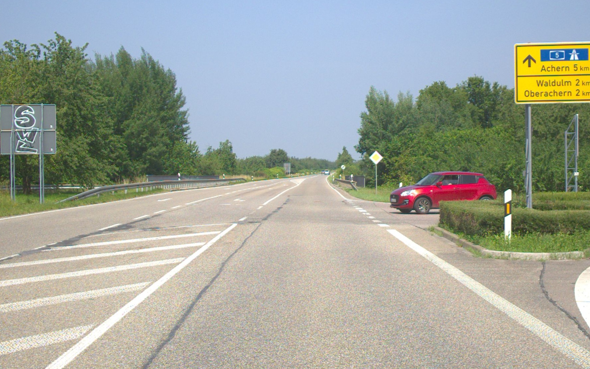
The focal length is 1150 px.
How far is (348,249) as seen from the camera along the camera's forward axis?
864 inches

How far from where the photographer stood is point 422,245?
23.3 metres

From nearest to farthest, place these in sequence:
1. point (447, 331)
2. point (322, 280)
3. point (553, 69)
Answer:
point (447, 331) < point (322, 280) < point (553, 69)

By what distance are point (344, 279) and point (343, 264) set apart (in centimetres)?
226

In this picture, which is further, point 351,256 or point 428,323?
point 351,256

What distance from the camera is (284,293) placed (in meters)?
14.2

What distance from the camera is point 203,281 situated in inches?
614

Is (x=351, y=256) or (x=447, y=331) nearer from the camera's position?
(x=447, y=331)

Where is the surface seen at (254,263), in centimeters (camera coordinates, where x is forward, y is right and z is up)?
(1885, -66, -128)

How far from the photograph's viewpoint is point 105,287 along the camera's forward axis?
48.7ft

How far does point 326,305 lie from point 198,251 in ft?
29.1

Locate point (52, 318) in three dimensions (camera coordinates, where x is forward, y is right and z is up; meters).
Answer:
(11.72, -2.48, -1.36)

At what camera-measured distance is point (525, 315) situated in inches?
478

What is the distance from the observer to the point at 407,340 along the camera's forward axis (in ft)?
33.8

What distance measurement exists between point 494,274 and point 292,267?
3.17m

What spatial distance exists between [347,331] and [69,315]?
3027 millimetres

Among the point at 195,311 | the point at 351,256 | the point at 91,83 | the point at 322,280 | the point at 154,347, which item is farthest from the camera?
the point at 91,83

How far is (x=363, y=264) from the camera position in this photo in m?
18.8

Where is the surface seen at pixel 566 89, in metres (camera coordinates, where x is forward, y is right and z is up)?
(25.06, 5.94, 2.08)

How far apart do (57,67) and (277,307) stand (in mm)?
59763

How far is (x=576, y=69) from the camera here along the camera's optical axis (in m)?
25.0

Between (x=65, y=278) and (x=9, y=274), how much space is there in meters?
1.05

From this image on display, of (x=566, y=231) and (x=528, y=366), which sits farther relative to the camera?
(x=566, y=231)
